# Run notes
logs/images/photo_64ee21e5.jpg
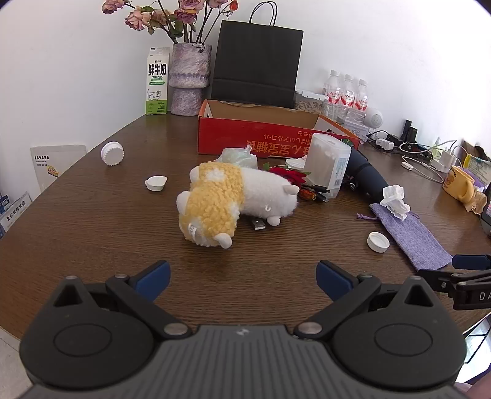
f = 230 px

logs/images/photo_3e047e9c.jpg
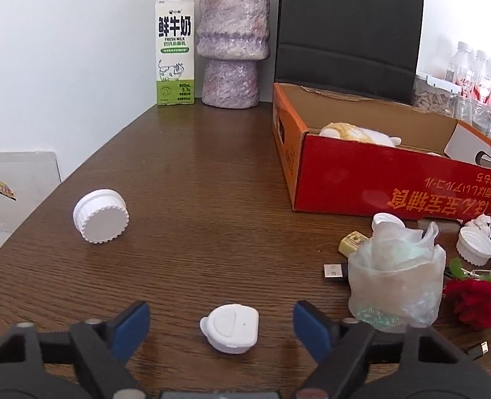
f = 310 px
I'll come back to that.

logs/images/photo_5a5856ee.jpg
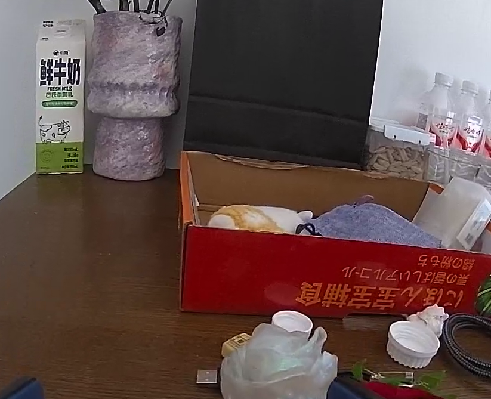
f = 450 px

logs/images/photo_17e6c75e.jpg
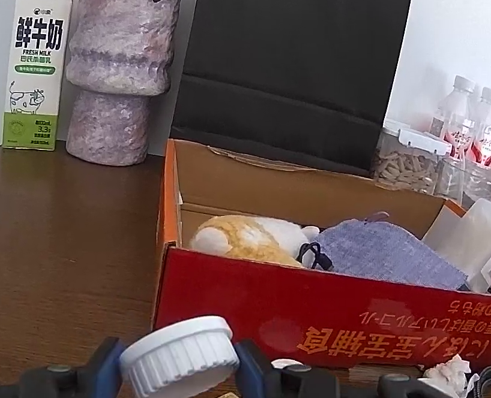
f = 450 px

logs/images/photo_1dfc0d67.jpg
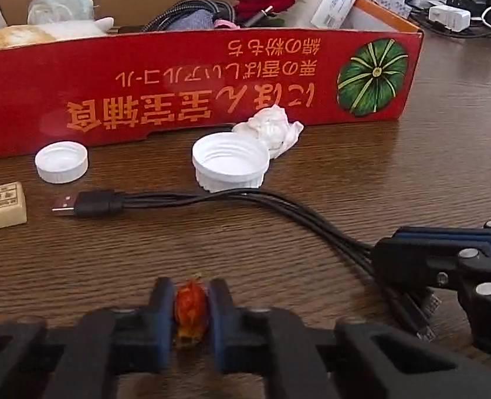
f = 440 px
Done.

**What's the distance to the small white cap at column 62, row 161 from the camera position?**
Somewhere near 22.3 cm.

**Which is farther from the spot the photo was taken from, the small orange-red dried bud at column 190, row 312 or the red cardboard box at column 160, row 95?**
The red cardboard box, I'd say.

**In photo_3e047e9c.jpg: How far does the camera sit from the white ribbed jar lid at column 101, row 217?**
The camera is 19.9 cm from the white ribbed jar lid at column 101, row 217.

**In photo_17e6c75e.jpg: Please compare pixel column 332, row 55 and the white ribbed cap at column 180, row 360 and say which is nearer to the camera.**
Looks like the white ribbed cap at column 180, row 360.

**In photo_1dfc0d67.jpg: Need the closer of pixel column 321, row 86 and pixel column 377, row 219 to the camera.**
Looks like pixel column 377, row 219.

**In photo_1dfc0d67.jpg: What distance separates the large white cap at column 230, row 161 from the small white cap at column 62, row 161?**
The distance is about 9.1 cm.

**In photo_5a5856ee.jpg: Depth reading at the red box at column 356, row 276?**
32.7 cm or so.

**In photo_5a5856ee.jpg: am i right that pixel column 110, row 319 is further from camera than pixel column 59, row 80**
Nope.

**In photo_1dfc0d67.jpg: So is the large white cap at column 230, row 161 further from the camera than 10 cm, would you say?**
Yep.

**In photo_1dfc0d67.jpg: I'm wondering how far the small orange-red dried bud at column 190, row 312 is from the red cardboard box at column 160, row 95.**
Roughly 14.3 cm in a straight line.

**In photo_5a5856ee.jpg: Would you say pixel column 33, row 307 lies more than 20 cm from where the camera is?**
Yep.

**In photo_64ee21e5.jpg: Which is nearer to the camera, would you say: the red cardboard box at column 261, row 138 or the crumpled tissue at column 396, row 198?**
The crumpled tissue is closer.

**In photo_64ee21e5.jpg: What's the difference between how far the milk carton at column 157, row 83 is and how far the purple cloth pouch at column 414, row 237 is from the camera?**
The milk carton at column 157, row 83 is 35.2 cm farther back.

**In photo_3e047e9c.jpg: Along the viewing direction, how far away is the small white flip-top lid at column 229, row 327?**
Approximately 14.9 cm.

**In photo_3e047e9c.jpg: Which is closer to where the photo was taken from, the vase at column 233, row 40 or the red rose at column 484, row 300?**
That would be the red rose.

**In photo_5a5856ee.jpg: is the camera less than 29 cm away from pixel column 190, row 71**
Nope.

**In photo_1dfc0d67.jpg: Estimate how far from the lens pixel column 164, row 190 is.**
22.5 cm.

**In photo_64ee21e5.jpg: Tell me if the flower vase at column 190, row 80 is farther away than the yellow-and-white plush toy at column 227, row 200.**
Yep.

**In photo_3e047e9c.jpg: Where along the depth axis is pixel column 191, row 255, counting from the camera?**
About 21.2 cm from the camera.

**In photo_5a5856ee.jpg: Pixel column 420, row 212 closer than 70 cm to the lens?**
Yep.

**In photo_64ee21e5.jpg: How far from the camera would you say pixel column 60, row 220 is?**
Around 21.5 cm.

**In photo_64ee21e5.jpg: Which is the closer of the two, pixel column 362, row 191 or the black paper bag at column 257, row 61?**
Pixel column 362, row 191 is closer to the camera.

